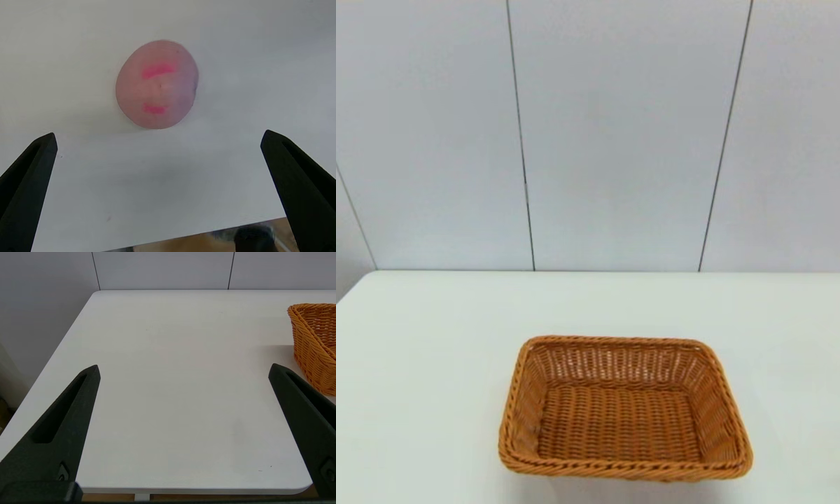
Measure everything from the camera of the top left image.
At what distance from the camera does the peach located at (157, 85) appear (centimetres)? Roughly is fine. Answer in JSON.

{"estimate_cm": 19}

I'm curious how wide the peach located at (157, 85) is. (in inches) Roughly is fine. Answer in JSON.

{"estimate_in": 3}

